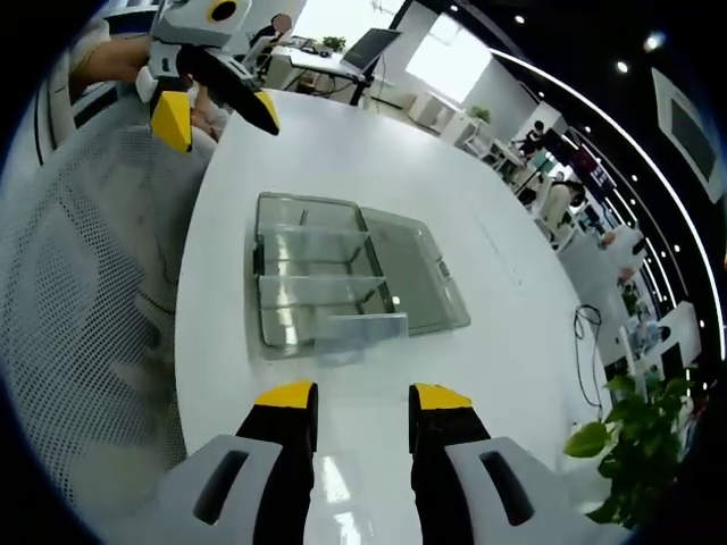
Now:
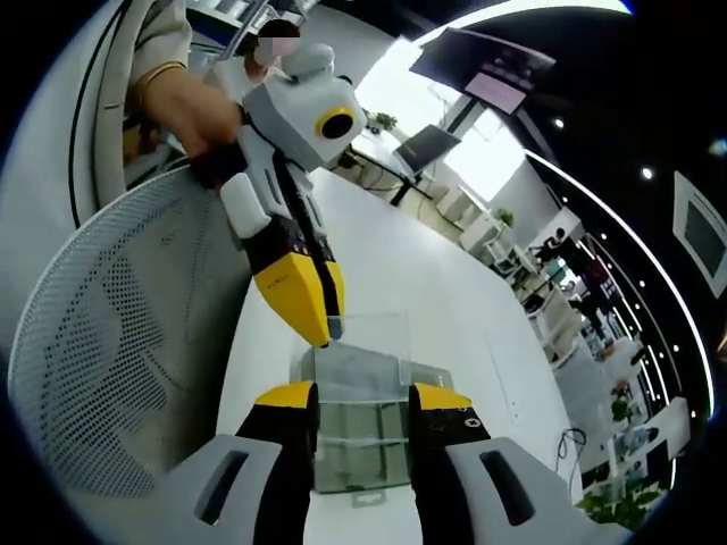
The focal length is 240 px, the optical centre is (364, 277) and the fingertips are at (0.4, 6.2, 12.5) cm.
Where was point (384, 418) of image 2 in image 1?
[354, 267]
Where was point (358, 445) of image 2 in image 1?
[324, 283]
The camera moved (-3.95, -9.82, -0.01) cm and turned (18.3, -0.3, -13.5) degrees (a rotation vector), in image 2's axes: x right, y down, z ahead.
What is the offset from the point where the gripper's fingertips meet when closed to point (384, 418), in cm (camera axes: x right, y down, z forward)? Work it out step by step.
Match in image 1: (354, 267)
Lens distortion: too large to triangulate
Depth by eye ~ 26.6 cm
Right of the camera ~ 2.6 cm
Down from the camera ~ 17.8 cm
From the fingertips = (right, down, depth) - fingertips = (2.6, 17.8, 26.6) - (0.4, 6.2, 12.5) = (2.2, 11.6, 14.1) cm
If I closed now, would that point be between the fingertips? no
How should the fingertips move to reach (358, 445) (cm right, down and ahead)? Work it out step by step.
Match in image 1: (324, 283)
Lens distortion: too large to triangulate
Depth by eye ~ 22.4 cm
Right of the camera ~ -0.7 cm
Down from the camera ~ 19.0 cm
From the fingertips = (right, down, depth) - fingertips = (-0.7, 19.0, 22.4) - (0.4, 6.2, 12.5) = (-1.1, 12.8, 9.9) cm
If I closed now, would that point be between the fingertips? no
